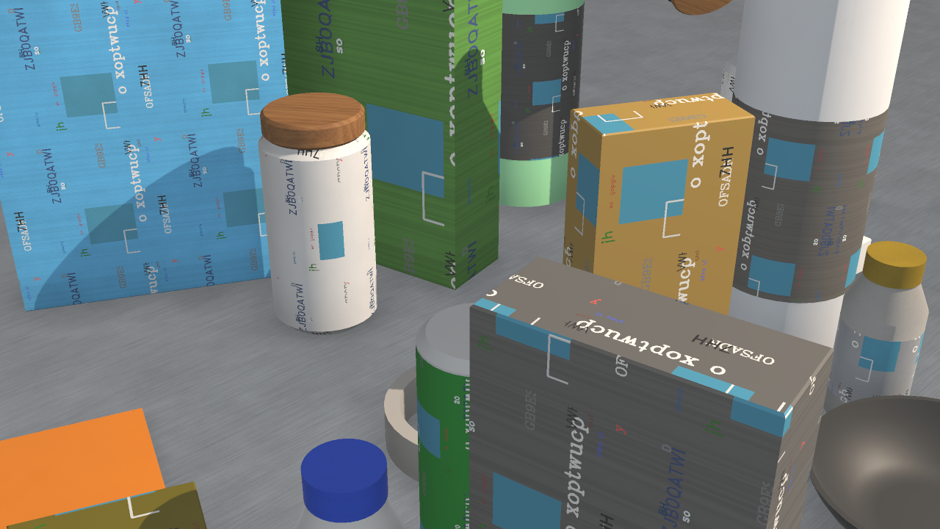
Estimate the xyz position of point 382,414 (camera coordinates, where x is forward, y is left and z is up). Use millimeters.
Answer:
(605, 50, -85)

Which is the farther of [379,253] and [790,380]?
[379,253]

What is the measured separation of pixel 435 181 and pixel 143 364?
0.22m

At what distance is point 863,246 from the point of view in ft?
2.43

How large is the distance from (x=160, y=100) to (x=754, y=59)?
36.1cm

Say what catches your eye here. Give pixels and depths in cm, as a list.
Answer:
- jar (319,211): 63.2 cm

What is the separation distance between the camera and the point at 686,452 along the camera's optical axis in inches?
11.82

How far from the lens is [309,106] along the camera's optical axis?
0.64m

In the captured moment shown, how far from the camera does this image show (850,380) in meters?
0.58

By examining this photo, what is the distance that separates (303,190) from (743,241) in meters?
0.26

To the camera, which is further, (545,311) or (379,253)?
(379,253)

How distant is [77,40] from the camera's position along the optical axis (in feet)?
2.08

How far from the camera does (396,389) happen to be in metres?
0.58

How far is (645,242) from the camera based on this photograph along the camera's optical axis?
54.1 centimetres

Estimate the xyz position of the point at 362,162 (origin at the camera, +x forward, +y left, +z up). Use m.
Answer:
(0.637, 0.065, 0.061)

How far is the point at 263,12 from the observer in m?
0.66

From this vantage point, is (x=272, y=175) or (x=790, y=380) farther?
(x=272, y=175)

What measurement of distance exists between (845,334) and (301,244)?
0.32m
